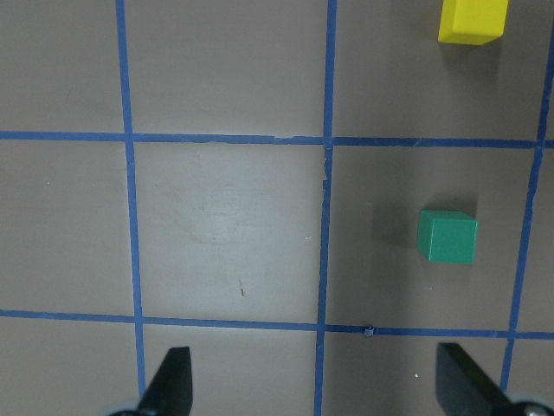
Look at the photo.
- Can you measure point (168, 35) to point (269, 377) (m)?
= 0.45
- How far is point (59, 315) from where the picture was taken (m)?
= 0.54
- How far away does point (197, 333) sit from the point where this was shot (m)?
= 0.54
- I'd like to know the distance between point (299, 288) and point (197, 333). Measure in m.
= 0.15
- Tell me how far into the scene point (515, 383) sits, measured from the camera. Measure in m.
= 0.53
- Find the depth of point (206, 100). Measure in m.
= 0.47
- Measure the straight-line distance from point (59, 315) to point (515, 383). Measure in m.
= 0.61
- Estimate the distance between the camera and point (299, 288). Measure in m.
= 0.51
